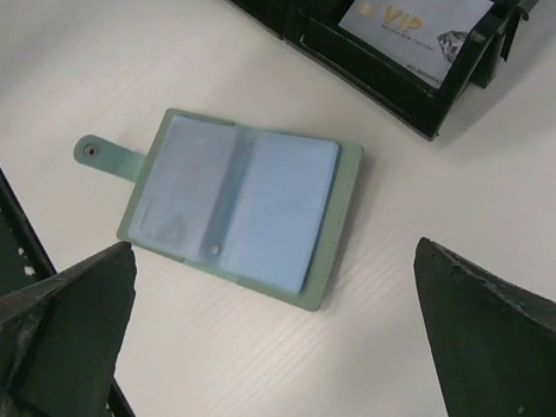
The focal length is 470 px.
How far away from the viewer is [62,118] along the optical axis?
1.255 feet

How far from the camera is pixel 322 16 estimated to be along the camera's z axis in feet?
0.927

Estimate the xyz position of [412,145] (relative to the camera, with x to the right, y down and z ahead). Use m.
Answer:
(0.085, -0.040, 0.291)

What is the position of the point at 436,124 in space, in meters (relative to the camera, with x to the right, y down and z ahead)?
(0.088, -0.046, 0.254)

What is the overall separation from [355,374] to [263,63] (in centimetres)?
21.8

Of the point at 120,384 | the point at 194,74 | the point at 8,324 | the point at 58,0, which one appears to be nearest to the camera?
the point at 8,324

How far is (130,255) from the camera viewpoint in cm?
14.5

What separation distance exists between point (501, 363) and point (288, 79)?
0.877ft

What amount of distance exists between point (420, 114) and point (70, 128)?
10.87 inches

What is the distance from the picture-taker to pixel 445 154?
0.931 feet

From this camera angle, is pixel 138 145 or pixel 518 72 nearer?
pixel 518 72

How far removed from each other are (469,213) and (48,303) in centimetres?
23.9

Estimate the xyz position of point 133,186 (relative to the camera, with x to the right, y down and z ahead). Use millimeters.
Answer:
(-107, -17, 348)

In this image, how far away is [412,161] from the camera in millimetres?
289

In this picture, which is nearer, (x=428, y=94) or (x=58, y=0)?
(x=428, y=94)

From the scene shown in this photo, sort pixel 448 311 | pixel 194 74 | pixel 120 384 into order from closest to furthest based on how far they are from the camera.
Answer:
pixel 448 311, pixel 120 384, pixel 194 74

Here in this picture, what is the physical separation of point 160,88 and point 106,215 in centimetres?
10.4

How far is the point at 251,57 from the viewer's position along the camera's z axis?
340 millimetres

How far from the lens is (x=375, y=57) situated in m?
0.264

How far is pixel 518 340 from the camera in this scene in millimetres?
86

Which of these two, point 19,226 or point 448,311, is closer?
point 448,311

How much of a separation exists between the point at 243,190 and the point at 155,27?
0.167m

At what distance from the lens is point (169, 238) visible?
320mm
